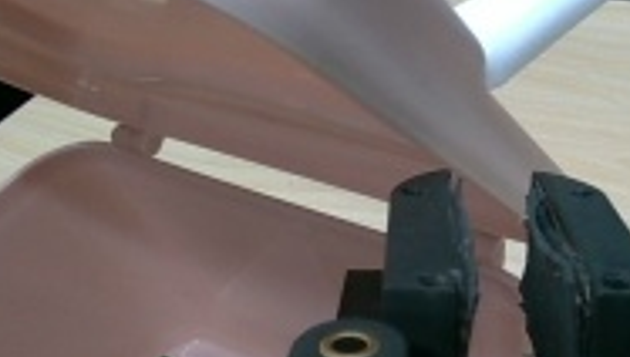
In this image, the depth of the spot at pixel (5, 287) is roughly 30.1cm.
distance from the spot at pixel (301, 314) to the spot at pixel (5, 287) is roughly 11.3cm
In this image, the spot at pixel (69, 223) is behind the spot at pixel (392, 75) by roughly 22.6cm.
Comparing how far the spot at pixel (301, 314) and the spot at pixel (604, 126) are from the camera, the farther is the spot at pixel (604, 126).
